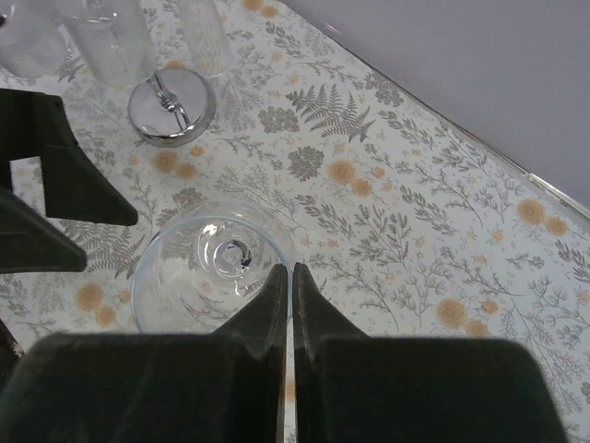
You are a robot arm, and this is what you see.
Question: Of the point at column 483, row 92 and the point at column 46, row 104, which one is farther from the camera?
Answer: the point at column 483, row 92

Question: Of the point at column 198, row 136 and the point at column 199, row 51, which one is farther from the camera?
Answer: the point at column 198, row 136

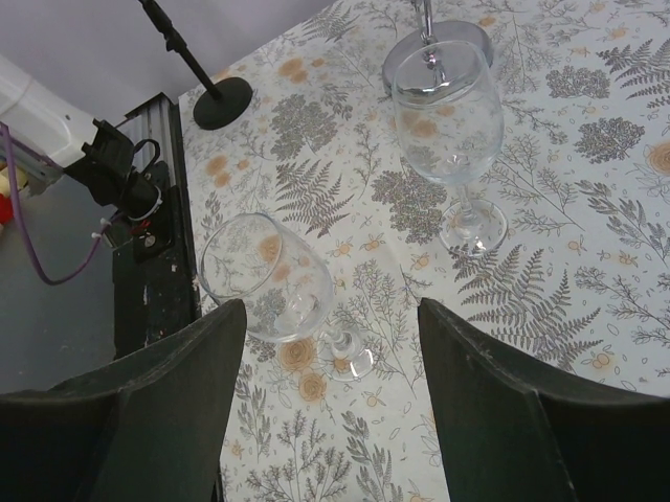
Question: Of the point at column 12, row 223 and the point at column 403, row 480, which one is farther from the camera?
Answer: the point at column 12, row 223

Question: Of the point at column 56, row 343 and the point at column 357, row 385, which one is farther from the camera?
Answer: the point at column 56, row 343

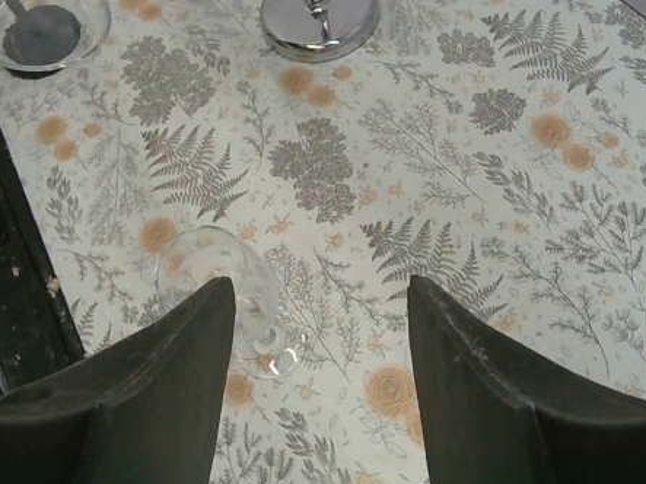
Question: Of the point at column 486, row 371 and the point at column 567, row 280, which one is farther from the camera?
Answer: the point at column 567, row 280

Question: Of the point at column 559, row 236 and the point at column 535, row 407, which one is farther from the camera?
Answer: the point at column 559, row 236

